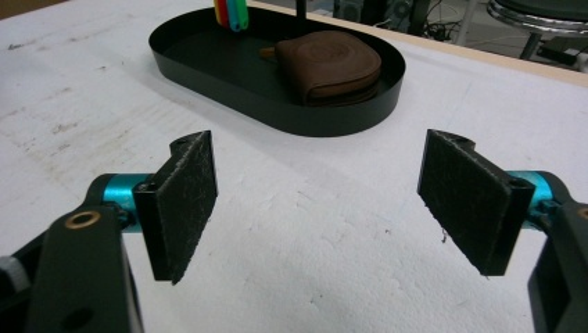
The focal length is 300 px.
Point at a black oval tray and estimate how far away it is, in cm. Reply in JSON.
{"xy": [208, 77], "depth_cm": 27.6}
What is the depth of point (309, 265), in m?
0.17
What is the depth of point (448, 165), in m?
0.10
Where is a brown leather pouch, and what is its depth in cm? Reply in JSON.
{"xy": [330, 65], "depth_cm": 27.7}
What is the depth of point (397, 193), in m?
0.21
